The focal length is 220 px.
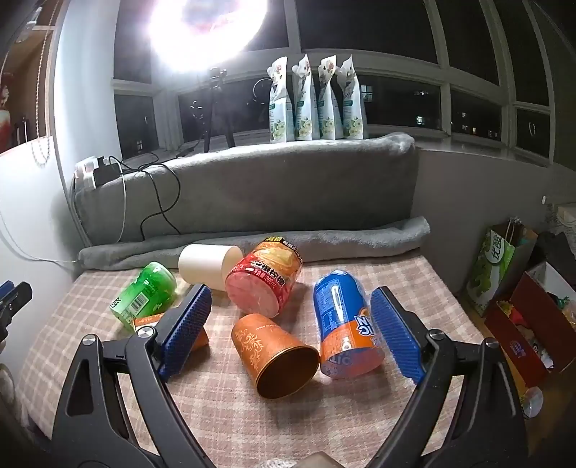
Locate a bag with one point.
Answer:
(491,270)

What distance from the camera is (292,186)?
1.264ft

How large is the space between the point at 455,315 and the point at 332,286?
19.2cm

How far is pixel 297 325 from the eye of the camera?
272 millimetres

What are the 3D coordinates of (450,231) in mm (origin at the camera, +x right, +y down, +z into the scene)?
(385, 8, 429)

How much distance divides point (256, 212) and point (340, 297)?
23.7 cm

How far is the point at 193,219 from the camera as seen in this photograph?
0.411 m

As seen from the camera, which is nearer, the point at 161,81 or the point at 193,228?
the point at 193,228

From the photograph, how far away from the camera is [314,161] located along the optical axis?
1.200 ft

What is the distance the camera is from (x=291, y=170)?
0.373m

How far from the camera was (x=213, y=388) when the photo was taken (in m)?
0.190

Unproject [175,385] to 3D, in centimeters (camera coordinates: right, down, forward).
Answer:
(-13.4, 18.6, 18.8)

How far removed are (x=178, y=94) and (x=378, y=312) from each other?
130.1 centimetres

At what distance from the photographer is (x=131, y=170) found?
1.307 feet

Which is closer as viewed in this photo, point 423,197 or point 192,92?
point 423,197

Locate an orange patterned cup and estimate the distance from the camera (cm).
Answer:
[275,355], 16.1 cm

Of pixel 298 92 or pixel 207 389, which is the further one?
pixel 298 92

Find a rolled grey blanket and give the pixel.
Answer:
(249,245)

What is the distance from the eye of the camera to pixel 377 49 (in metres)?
0.829

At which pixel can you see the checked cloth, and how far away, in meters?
[223,407], 0.169 meters

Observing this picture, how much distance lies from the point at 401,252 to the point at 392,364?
21.5 cm
